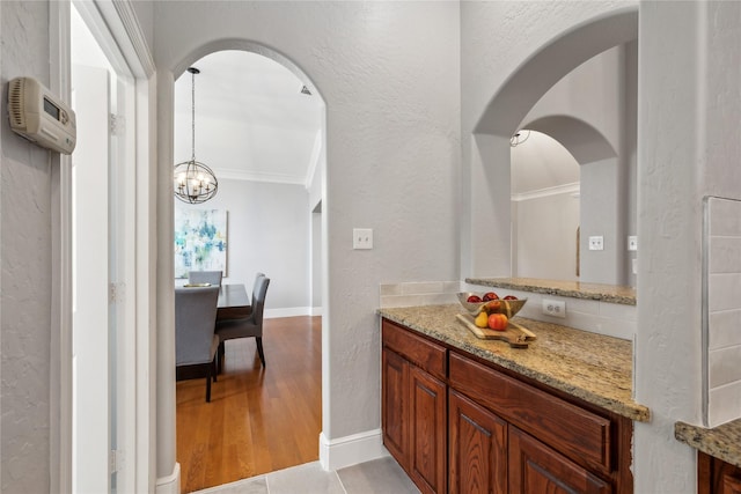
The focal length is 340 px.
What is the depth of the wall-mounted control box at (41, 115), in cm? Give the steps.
Edges: (7, 96), (76, 132)
Physical size ≈ 13.0 cm
Size in the image = √((76 − 7)² + (132 − 96)²) = 78 px
Distance = focal length × physical size / size in the image = 340 × 13.0 / 78 = 56.7 cm
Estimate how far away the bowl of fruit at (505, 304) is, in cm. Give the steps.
Edges: (457, 298), (526, 303)
Physical size ≈ 30.2 cm
Size in the image = √((526 − 457)² + (303 − 298)²) = 69 px
Distance = focal length × physical size / size in the image = 340 × 30.2 / 69 = 148.8 cm
